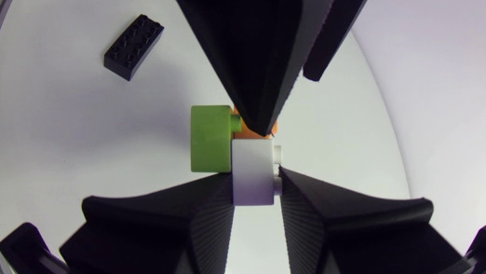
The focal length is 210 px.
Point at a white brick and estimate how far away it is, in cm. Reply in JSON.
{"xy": [252, 174], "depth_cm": 11.0}
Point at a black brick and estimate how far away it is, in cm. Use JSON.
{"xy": [134, 47], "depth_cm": 15.6}
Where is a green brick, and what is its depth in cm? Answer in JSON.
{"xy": [209, 136], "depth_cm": 11.2}
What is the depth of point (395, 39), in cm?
55.5
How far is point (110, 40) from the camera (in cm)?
16.0
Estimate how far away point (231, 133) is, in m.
0.12
